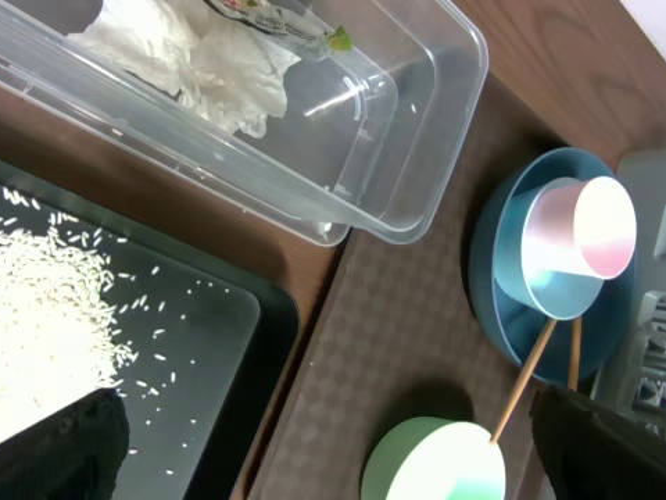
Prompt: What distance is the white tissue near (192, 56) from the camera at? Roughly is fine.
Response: approx. 9 in

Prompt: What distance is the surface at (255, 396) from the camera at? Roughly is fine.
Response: approx. 11 in

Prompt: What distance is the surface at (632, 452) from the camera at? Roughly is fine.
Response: approx. 3 in

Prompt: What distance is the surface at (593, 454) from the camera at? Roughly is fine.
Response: approx. 3 in

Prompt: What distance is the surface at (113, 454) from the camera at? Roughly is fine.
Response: approx. 4 in

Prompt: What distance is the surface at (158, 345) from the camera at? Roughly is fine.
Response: approx. 11 in

